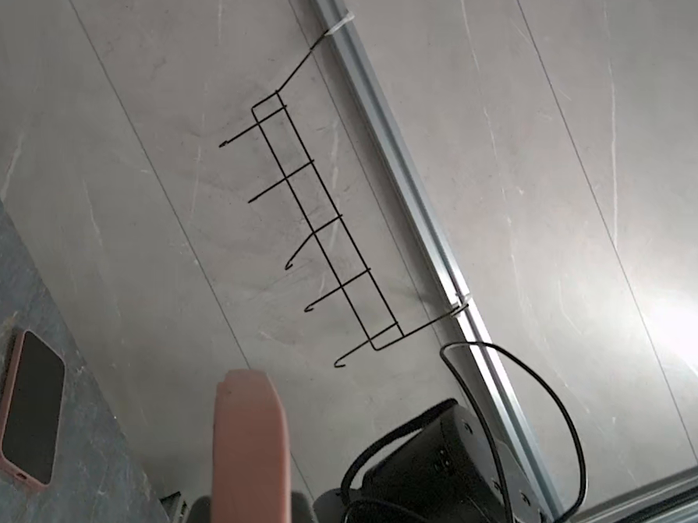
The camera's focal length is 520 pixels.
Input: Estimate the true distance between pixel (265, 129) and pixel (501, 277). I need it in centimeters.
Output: 36.5 centimeters
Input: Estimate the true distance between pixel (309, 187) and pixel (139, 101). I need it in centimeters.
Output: 25.0 centimeters
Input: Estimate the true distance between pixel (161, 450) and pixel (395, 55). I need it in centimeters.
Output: 60.9 centimeters
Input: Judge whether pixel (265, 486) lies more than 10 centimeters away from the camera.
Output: No
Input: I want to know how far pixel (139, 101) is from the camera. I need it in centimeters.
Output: 65.1 centimeters
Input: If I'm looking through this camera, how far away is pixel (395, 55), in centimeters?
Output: 68.0 centimeters
